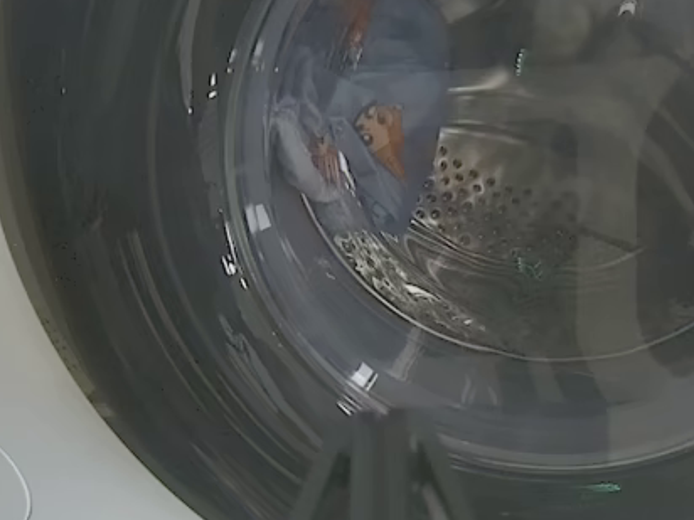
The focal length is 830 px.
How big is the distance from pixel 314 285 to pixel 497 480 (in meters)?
0.134

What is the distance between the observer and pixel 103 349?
378mm

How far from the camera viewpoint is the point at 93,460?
479mm

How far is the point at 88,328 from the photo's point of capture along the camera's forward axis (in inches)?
14.81

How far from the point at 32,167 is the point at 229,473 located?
0.541 feet

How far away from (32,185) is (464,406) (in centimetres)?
22.6

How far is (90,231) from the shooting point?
355 millimetres

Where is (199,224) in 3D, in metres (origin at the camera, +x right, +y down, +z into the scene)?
(-0.064, -0.015, 0.368)

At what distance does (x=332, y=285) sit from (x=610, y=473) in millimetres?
167

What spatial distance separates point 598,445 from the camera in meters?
0.388

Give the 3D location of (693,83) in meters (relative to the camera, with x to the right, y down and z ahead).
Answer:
(0.145, -0.074, 0.335)

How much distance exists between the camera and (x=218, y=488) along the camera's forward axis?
397 mm

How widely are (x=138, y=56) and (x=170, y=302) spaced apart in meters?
0.105

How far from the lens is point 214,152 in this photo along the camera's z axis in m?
0.367

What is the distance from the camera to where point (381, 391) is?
42.0 cm

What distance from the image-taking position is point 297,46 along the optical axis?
1.202 feet

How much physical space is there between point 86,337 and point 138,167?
8.7 cm

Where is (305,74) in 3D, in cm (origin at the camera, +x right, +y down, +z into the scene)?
(-1.8, -8.4, 38.0)

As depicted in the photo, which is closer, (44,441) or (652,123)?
(652,123)
